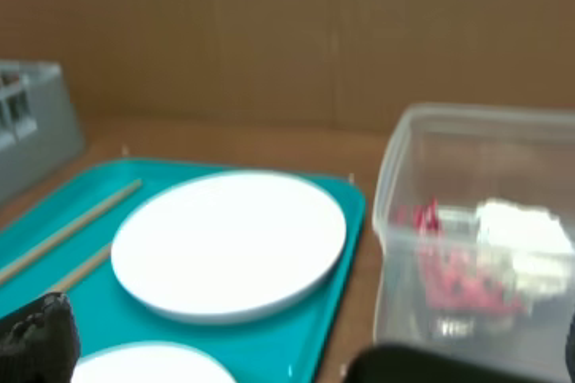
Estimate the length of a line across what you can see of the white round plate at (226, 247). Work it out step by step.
Real size: about 17.8 cm
Edges: (115, 270), (344, 225)
Size in the image = sqrt((344 - 115)^2 + (270 - 225)^2) = 233 px
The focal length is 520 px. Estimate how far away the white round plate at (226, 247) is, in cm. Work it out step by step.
Depth = focal length * real size / size in the image = 520 * 17.8 / 233 = 39.7 cm
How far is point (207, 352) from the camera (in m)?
0.332
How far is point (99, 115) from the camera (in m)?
0.740
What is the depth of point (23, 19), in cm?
71.5
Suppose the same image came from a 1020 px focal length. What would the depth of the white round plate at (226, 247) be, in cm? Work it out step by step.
Depth = focal length * real size / size in the image = 1020 * 17.8 / 233 = 77.9 cm
